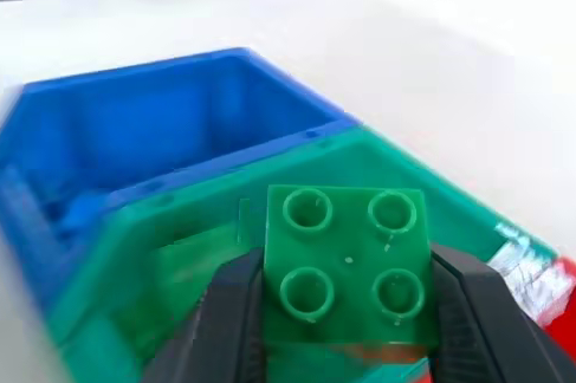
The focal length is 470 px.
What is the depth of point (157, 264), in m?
0.204
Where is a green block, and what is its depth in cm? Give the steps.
Pixel: (347, 250)
Opposite edges: (264, 265), (429, 270)
Span in the image = √((429 - 264)² + (270 - 265)²) = 165 px
Real span ≈ 3.0 cm
Distance from the camera = focal length · real span / span in the image = 470 · 3.0 / 165 = 8.5 cm
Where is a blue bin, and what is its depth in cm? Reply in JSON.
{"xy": [86, 143], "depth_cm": 28.4}
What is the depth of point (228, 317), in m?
0.068
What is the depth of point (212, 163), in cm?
22.1
